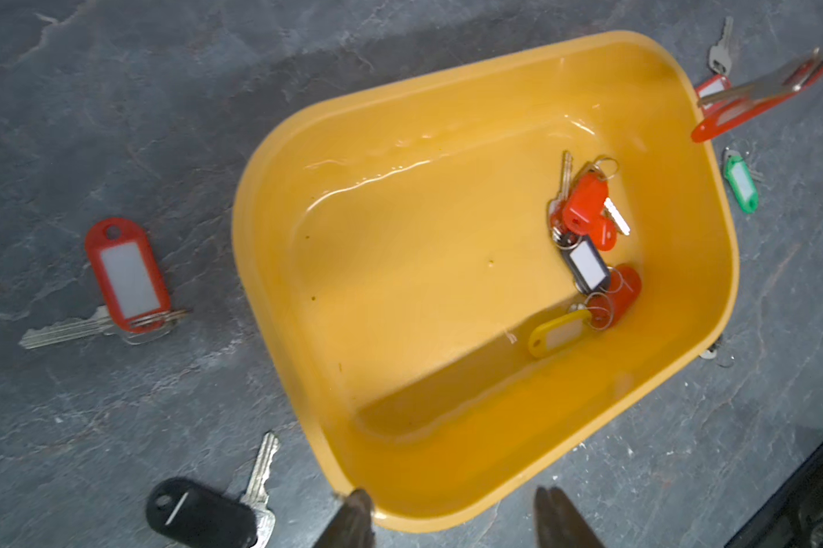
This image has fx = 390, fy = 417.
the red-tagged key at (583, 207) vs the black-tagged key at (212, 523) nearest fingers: The black-tagged key.
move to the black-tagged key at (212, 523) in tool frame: 4.4 inches to the left, 3.3 inches down, 2.0 inches forward.
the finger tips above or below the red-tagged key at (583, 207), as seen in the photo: Below.
